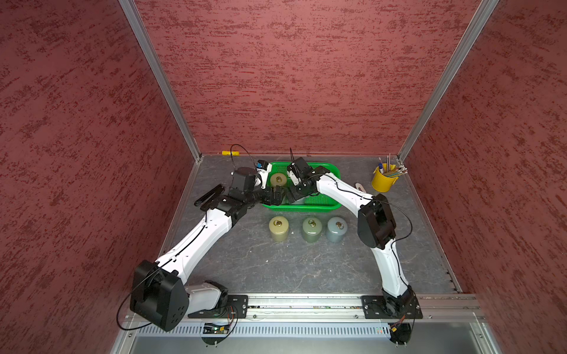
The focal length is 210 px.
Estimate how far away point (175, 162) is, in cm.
104.5
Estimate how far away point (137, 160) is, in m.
0.78
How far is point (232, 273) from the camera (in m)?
0.83
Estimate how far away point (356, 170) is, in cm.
117.8
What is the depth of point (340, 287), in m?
0.80
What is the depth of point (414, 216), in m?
1.00
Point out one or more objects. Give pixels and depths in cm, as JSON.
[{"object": "grey-blue tea canister", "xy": [337, 227], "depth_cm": 85.5}, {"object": "green tea canister", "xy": [312, 227], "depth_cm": 86.0}, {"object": "yellow pen cup", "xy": [382, 183], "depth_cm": 103.8}, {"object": "aluminium front rail", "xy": [306, 309], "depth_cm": 76.8}, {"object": "blue pen in cup", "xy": [380, 166], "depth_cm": 102.9}, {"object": "black tongs tool", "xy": [209, 196], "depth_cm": 102.6}]
